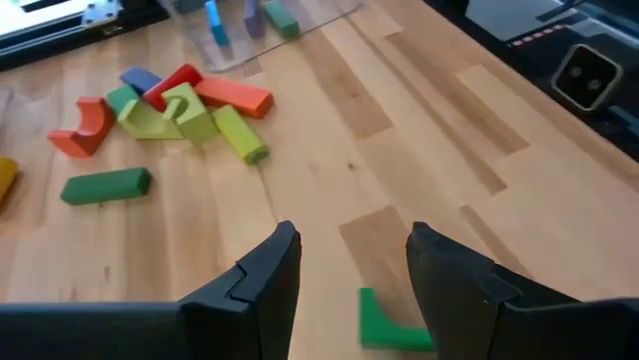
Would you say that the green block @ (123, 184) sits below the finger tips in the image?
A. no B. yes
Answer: A
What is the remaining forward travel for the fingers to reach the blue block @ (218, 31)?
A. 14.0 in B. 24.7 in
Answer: A
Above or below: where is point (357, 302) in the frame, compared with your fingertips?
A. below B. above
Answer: A
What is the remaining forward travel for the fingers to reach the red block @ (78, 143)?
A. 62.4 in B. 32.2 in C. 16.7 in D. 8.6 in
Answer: D
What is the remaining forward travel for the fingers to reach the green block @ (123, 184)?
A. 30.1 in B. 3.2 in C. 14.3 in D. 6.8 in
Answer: D
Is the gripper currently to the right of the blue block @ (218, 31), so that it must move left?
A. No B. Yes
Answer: B
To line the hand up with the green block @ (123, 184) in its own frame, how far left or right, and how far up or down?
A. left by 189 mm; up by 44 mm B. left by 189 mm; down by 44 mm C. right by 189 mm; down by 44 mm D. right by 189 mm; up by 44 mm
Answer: B
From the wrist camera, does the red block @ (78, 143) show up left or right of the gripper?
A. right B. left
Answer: B
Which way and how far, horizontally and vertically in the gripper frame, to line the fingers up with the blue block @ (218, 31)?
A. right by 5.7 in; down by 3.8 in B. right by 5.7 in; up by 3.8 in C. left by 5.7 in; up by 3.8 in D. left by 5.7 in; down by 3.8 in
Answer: C
